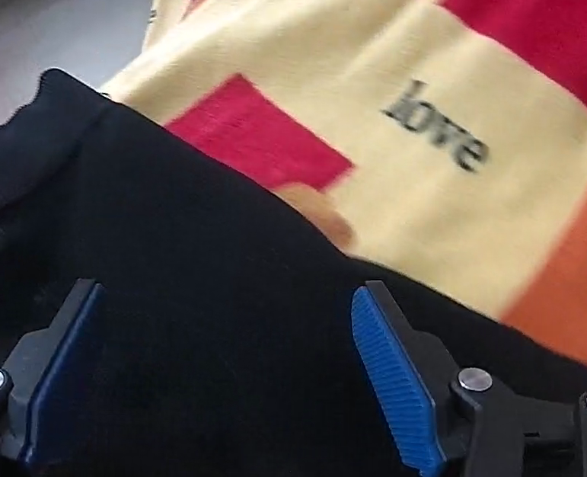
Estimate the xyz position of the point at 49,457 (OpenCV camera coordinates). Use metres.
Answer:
(-0.040, 0.040, 0.067)

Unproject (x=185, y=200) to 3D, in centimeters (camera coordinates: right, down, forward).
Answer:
(-4.1, -1.4, 17.3)

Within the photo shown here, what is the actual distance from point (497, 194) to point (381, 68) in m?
0.09

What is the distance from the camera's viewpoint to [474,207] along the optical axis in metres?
0.19

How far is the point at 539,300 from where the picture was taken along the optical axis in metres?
0.17

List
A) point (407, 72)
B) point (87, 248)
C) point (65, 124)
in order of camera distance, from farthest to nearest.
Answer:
1. point (407, 72)
2. point (65, 124)
3. point (87, 248)

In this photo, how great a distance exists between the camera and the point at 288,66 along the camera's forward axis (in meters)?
0.23

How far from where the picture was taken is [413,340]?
9.7 cm

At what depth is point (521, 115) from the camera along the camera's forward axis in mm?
196

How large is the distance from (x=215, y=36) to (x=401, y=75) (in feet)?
0.35

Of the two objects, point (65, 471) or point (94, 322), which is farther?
point (65, 471)

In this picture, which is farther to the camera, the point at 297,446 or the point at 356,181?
the point at 356,181

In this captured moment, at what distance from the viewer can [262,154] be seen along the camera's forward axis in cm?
21.5

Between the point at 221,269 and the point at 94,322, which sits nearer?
the point at 94,322

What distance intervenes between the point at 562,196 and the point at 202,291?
6.12 inches

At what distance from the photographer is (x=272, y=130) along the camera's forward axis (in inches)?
8.72

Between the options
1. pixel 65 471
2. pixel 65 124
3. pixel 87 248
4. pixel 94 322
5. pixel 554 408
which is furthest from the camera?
pixel 65 124

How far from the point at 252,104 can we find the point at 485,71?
0.392 ft

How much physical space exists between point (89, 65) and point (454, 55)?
1122 mm

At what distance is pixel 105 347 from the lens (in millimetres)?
156

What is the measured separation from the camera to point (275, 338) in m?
0.15

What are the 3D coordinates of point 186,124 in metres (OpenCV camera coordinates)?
(-0.054, -0.058, 0.229)

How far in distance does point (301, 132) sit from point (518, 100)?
0.350 feet
